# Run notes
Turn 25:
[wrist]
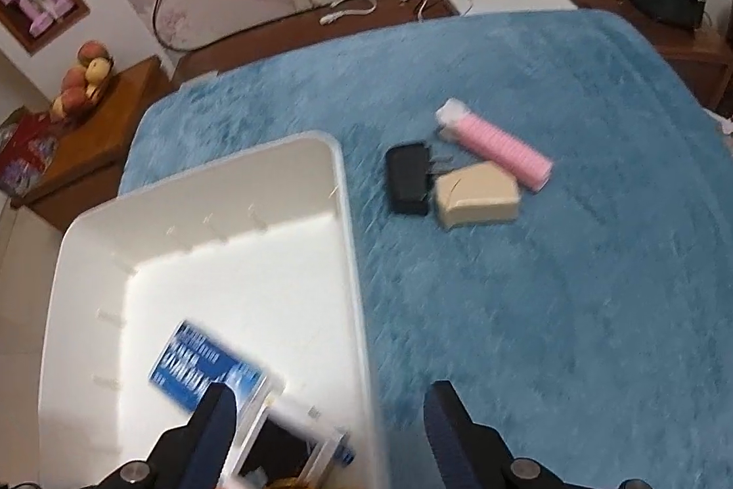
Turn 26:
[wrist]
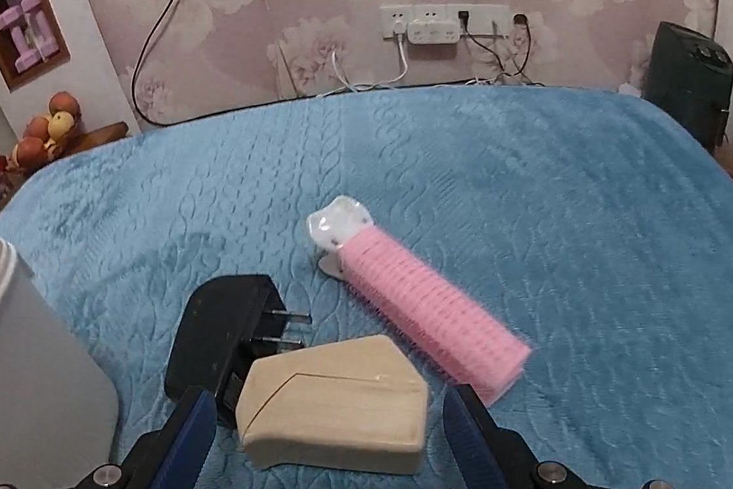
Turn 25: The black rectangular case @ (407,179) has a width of 3.7 centimeters.
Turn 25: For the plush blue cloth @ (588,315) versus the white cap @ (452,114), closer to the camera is the plush blue cloth.
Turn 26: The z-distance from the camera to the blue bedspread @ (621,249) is 16.6 centimeters.
